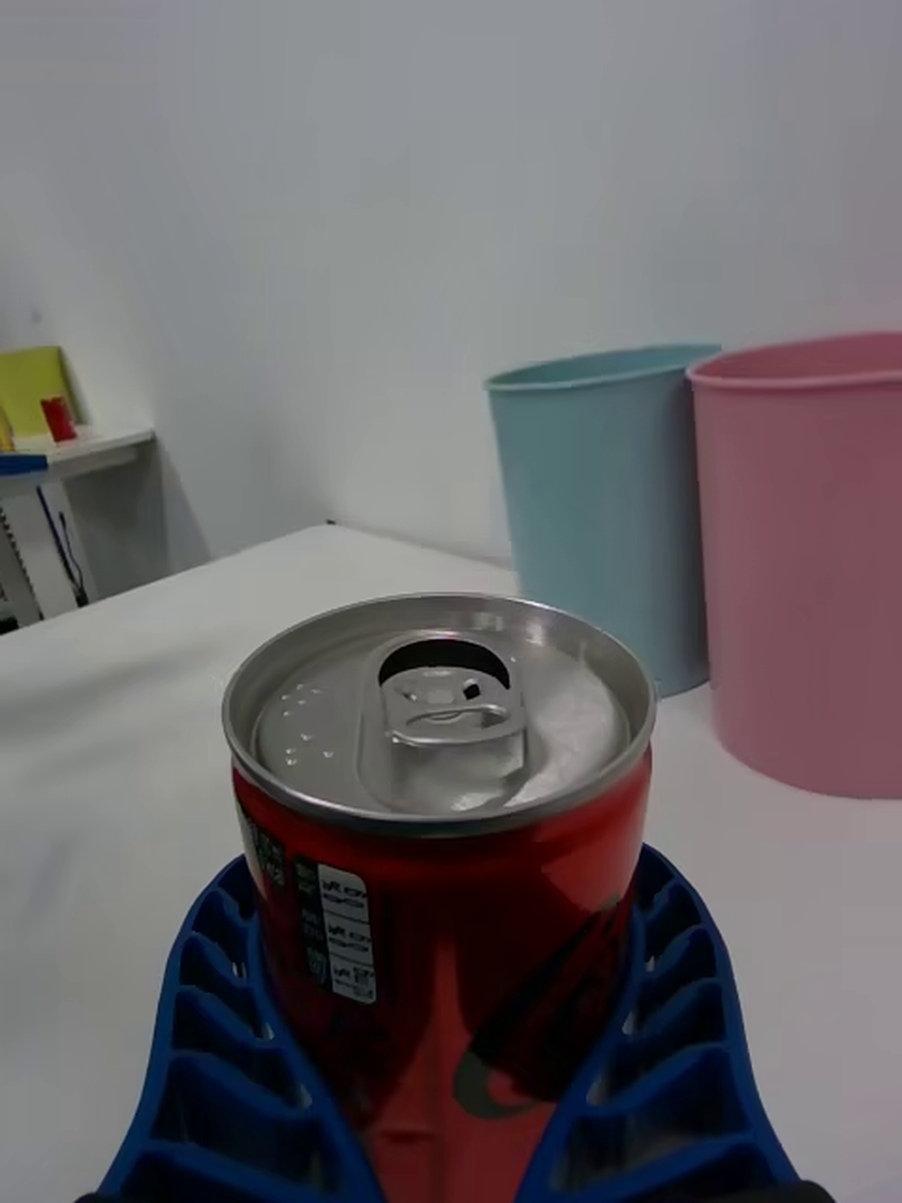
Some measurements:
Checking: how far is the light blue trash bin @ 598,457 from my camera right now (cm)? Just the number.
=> 44.8
